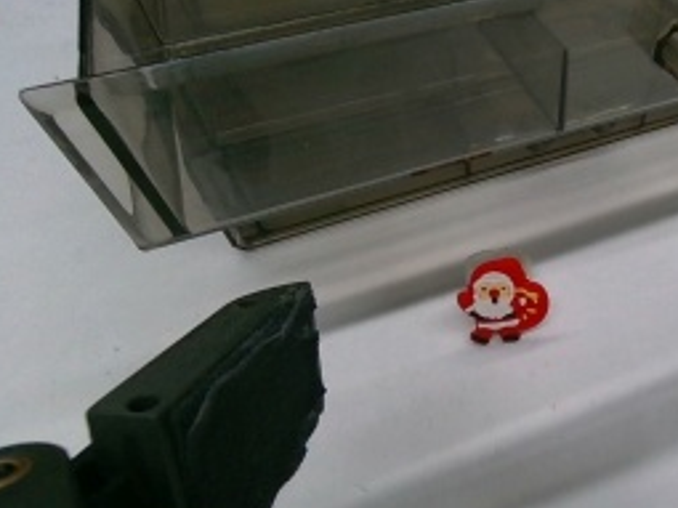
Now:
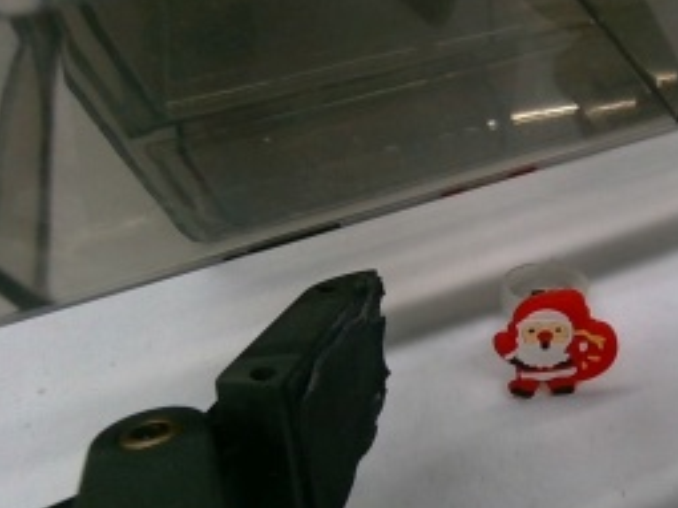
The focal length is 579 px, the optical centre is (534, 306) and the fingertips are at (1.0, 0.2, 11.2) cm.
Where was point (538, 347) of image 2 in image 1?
[489, 302]
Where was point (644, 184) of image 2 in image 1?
[579, 193]
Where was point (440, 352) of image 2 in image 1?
[419, 314]
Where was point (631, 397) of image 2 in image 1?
[564, 342]
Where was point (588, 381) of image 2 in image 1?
[531, 331]
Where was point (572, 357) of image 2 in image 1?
[516, 310]
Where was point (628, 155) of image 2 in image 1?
[566, 172]
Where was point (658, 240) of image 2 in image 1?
[588, 232]
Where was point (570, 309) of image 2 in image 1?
[511, 272]
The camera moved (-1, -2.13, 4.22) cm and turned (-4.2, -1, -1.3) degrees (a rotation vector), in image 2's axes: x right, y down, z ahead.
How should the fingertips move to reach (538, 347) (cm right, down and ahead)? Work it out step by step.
Match in image 1: (489, 302)
Lens distortion: small
Corrected for the turn = (489, 302) rotated by (4.2, 1, 1.3) degrees = (500, 259)
Parallax in y = 259 - 347 = -88 px
Pixels from centre = 259 - 306 = -47 px
Depth = (focal length * move down - pixels from centre * move ahead) / parallax = (579 * (-2.13) - (-47) * 4.22) / (-88) = (-1233.27 - (-198.34)) / (-88) = -1034.93 / (-88) = 11.8 cm
Right of the camera = (x - centre x) * depth / focal length = (538 - 534) * 11.8 / 579 = 0.1 cm
Down from the camera = (y - centre y) * depth / focal length = (347 - 306) * 11.8 / 579 = 0.8 cm
From the fingertips = (right, down, depth) - fingertips = (0.1, 0.8, 11.8) - (1.0, 0.2, 11.2) = (-0.9, 0.6, 0.6) cm
Would closing now pinch that exact spot? yes
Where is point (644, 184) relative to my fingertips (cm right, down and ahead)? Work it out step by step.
Match in image 1: (579, 193)
Lens distortion: small
Corrected for the turn = (579, 193) rotated by (4.2, 1, 1.3) degrees = (593, 149)
Parallax in x = 593 - 644 = -51 px
Pixels from centre = 593 - 534 = 59 px
Depth = (focal length * move right - pixels from centre * move ahead) / parallax = (579 * (-1) - 59 * 4.22) / (-51) = (-579 - 248.98) / (-51) = -827.98 / (-51) = 16.2 cm
Right of the camera = (x - centre x) * depth / focal length = (644 - 534) * 16.2 / 579 = 3.1 cm
Down from the camera = (y - centre y) * depth / focal length = (184 - 306) * 16.2 / 579 = -3.4 cm
From the fingertips = (right, down, depth) - fingertips = (3.1, -3.4, 16.2) - (1.0, 0.2, 11.2) = (2.1, -3.6, 5.0) cm
Would closing now pinch that exact spot? no
